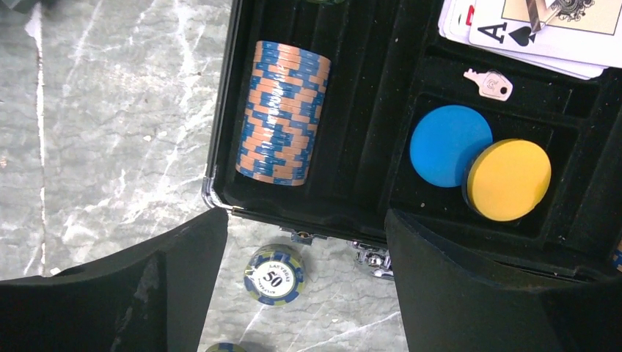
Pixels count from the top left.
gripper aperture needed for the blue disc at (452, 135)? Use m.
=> Looks like 0.040 m.
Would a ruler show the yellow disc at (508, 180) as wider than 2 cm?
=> Yes
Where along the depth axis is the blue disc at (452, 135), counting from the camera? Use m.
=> Somewhere near 0.188 m.
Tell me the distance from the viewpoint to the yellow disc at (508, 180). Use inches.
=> Roughly 7.2 in.
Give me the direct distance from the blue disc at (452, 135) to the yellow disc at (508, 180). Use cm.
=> approx 4.1 cm
